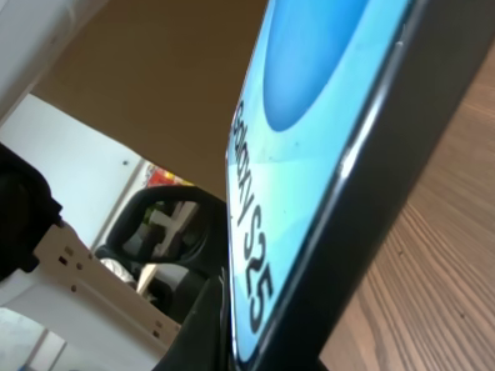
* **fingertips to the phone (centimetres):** 1 right, 6 up and 4 back
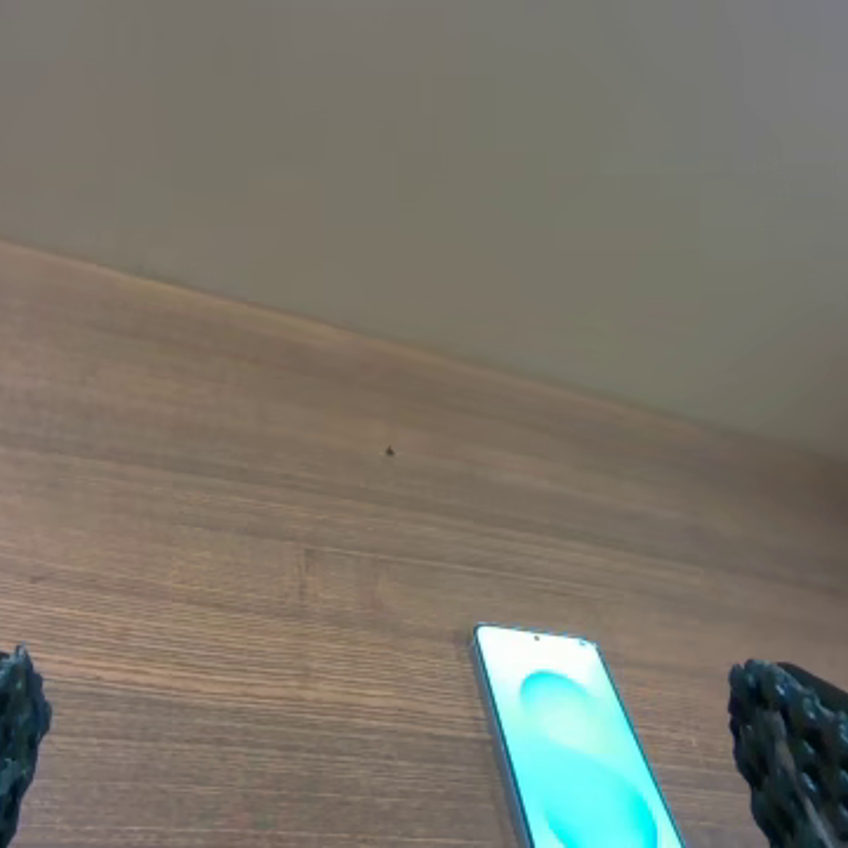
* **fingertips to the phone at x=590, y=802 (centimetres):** 8 right, 20 down and 14 forward
